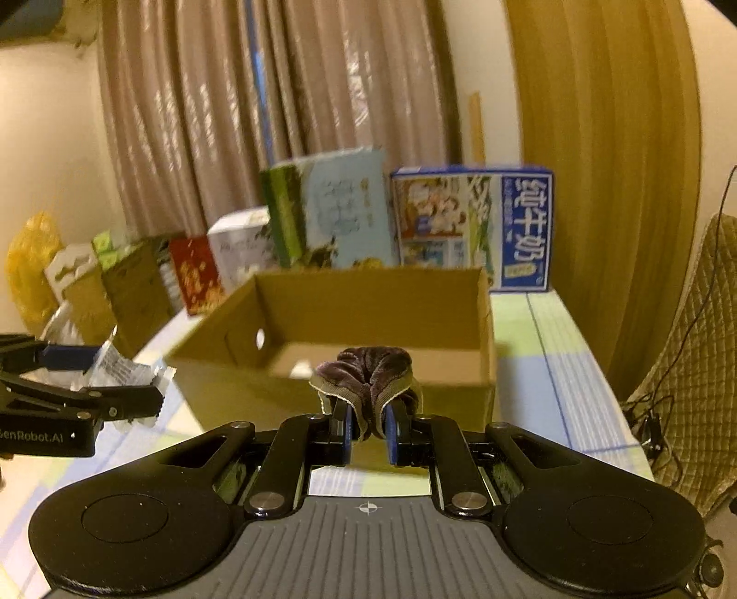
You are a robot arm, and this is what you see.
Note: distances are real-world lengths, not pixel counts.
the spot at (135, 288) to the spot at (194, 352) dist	42.2 inches
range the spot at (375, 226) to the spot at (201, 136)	51.9 inches
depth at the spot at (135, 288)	45.4 inches
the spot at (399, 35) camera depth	42.3 inches
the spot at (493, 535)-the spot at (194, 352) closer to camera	The spot at (493, 535)
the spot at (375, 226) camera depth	21.7 inches
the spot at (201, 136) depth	52.1 inches
